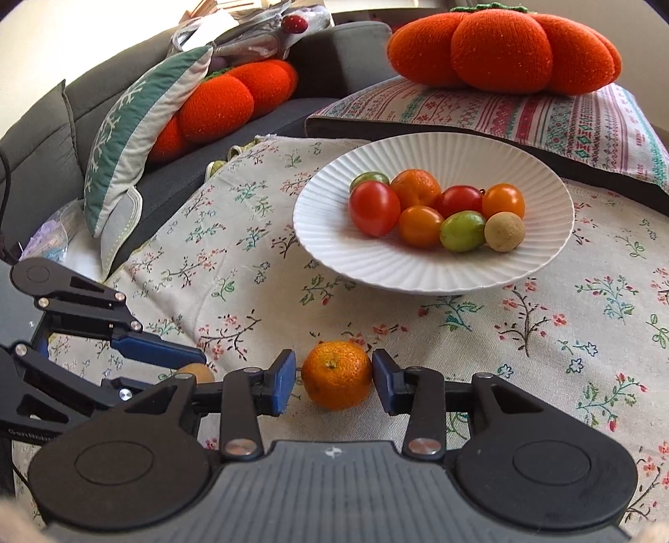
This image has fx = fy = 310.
Question: i need the depth for the plate at (418,275)
Roughly is fine.
Answer: ~17 cm

Question: Depth reading at the mandarin at (336,374)? Roughly is fine.
Answer: ~13 cm

Question: What is the direct line distance between the mandarin at (336,374) and the plate at (418,275)? Roughly is fine.
Answer: ~8 cm

Question: i need the depth for the floral cloth at (543,334)
Roughly is fine.
Answer: ~15 cm

Question: the point at (104,93) vs the point at (130,290), which is further away
Answer: the point at (104,93)

Question: Find the depth of the point at (170,60). Roughly is fine.
Answer: ~39 cm

Question: What's the distance from my viewpoint to the point at (511,340)? Roughly is fine.
Answer: ~16 cm

Question: How far away does the point at (224,115) sit from the point where this was shot? Roughly is fine.
Answer: ~46 cm

